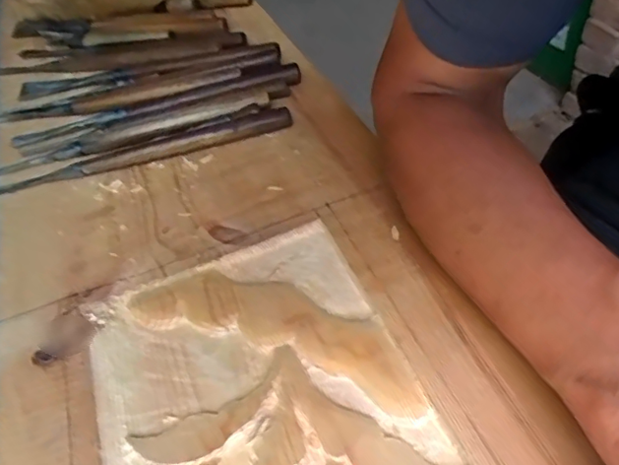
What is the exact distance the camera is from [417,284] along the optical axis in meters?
0.335

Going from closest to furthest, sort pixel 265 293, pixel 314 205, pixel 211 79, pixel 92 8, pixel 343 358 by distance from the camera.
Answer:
pixel 343 358 < pixel 265 293 < pixel 314 205 < pixel 211 79 < pixel 92 8

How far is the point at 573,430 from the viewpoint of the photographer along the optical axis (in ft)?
0.860

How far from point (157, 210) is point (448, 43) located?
0.775 feet

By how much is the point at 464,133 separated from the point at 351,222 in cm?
10.8

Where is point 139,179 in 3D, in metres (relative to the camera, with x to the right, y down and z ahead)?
(-0.138, -0.043, 0.447)

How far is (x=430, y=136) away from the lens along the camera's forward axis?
1.006 feet

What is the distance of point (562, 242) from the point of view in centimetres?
25.8

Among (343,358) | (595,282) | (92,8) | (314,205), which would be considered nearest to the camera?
(595,282)

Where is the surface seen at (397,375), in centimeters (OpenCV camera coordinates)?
(4.7, 7.7, 29.6)

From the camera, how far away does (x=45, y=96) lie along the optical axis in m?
0.553

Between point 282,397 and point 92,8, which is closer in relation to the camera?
point 282,397

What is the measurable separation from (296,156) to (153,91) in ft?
0.570

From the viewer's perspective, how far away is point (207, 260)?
372mm

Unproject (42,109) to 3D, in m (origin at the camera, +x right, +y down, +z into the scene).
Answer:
(-0.259, -0.119, 0.537)

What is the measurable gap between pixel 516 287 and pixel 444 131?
0.096m

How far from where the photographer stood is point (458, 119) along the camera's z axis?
0.303 meters

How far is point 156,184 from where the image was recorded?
1.433 feet

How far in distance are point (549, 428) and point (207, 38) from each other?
1.601 ft

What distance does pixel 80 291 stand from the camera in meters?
0.364

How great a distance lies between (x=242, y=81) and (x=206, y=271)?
0.705 feet

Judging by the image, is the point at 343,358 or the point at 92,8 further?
the point at 92,8

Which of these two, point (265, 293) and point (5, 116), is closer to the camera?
point (265, 293)
